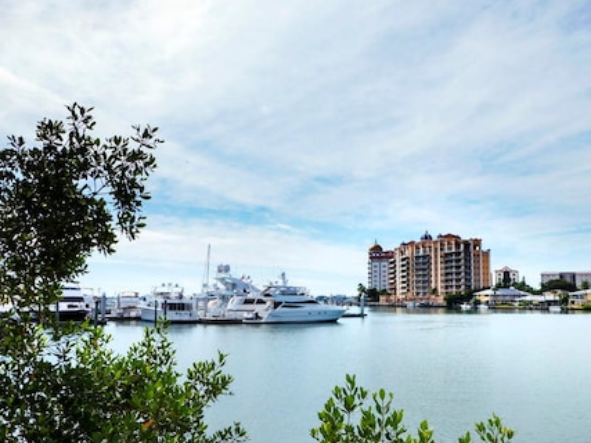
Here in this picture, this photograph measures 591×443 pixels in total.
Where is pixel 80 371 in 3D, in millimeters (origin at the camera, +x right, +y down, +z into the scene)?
(-1639, 1161, 4352)

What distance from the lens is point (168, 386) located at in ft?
16.5

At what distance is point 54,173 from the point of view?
4.32m

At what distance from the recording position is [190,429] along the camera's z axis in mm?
4898

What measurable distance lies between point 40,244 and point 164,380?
1.59m

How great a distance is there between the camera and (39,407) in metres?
4.30

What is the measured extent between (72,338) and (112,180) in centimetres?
212

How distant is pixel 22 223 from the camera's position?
429 centimetres

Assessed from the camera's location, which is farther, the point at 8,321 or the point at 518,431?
the point at 518,431

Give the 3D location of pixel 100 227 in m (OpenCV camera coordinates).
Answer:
(-1.52, 0.05, 4.48)

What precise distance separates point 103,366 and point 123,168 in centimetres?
182

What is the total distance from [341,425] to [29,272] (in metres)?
2.73

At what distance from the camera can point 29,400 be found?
4.28 meters

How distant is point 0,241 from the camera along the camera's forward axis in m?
4.26

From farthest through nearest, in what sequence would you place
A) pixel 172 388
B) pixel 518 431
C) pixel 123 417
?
pixel 518 431, pixel 172 388, pixel 123 417

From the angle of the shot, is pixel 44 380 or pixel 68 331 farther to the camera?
pixel 68 331

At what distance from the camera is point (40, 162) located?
4362 millimetres

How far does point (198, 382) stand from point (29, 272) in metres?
2.15

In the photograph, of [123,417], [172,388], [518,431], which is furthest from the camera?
[518,431]

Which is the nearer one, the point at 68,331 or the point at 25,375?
the point at 25,375

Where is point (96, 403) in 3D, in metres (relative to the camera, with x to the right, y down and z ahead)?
(-1.53, 1.41, 4.36)

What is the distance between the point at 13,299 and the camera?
15.0ft

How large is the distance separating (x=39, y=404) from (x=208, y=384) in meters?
1.78
